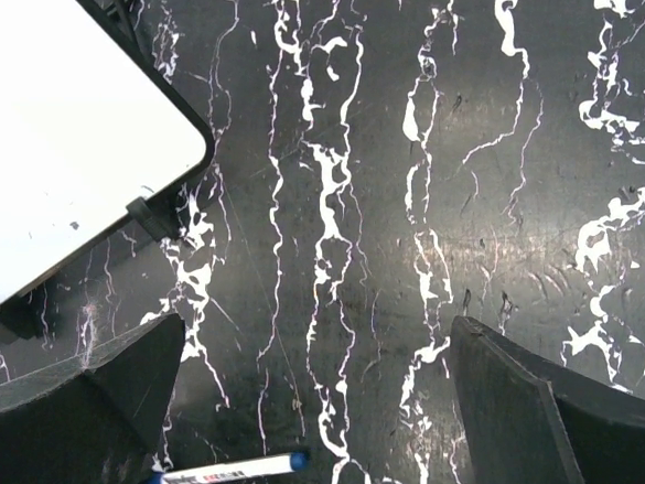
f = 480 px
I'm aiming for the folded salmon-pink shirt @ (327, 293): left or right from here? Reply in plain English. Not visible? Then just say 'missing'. missing
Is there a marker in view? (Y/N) Y
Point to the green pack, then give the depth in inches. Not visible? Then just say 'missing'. missing
